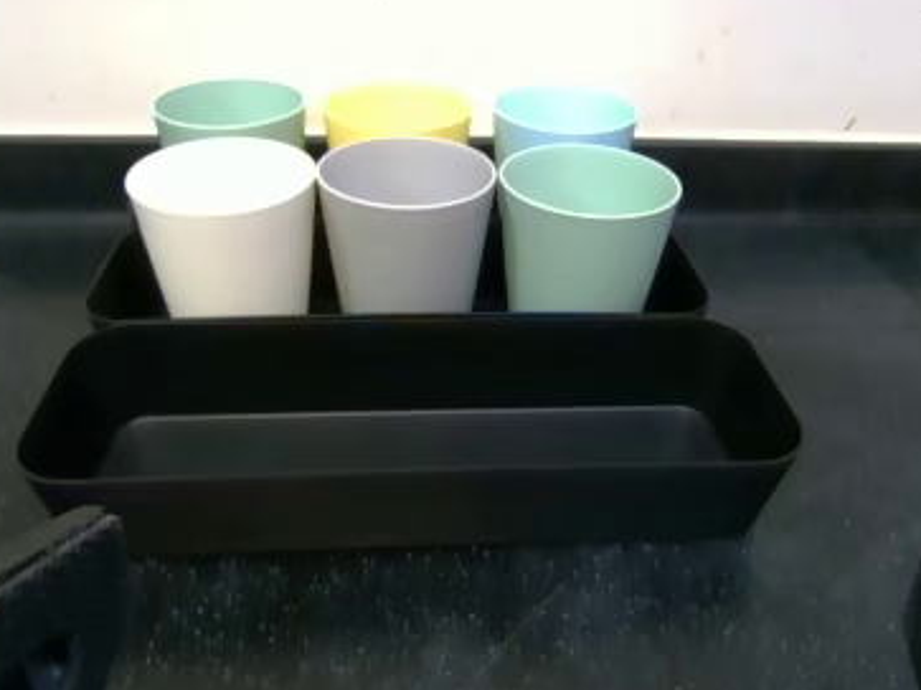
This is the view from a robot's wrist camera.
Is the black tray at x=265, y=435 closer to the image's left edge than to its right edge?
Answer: yes
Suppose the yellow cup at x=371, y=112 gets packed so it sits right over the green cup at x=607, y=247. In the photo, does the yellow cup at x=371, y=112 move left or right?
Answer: right
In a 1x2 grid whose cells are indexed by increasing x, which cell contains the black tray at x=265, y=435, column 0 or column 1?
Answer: column 0
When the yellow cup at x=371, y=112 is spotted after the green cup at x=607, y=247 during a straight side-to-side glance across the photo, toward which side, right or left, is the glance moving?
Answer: left
